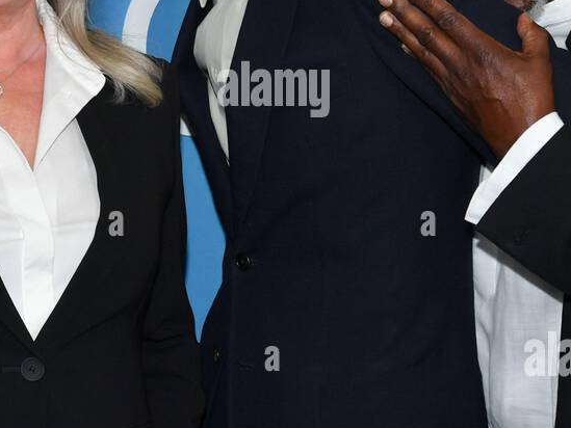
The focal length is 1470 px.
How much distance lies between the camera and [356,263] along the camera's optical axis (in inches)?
105

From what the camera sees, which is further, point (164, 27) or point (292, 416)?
point (164, 27)

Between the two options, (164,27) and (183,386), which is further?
(164,27)

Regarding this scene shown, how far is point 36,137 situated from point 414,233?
2.31 feet

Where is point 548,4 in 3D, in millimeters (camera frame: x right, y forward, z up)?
(512, 2848, 408)

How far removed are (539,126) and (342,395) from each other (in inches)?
24.4

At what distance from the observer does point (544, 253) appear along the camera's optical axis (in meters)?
2.45

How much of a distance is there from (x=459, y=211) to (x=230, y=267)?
1.45 ft

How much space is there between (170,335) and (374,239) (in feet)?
1.47

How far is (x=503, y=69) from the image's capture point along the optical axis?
2447 millimetres

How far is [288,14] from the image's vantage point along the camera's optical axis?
2682 millimetres

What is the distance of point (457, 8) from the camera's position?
2.53 meters

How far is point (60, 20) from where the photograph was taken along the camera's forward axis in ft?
9.30

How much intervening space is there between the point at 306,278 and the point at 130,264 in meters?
0.32

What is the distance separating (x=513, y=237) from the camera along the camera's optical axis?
247 cm

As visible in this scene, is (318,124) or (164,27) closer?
(318,124)

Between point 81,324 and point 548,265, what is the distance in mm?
801

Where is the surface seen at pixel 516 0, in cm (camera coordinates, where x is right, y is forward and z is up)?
(45, 283, 41)

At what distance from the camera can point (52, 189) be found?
261cm

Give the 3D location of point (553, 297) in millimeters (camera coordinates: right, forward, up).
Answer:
(496, 2734, -154)

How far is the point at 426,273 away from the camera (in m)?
2.70
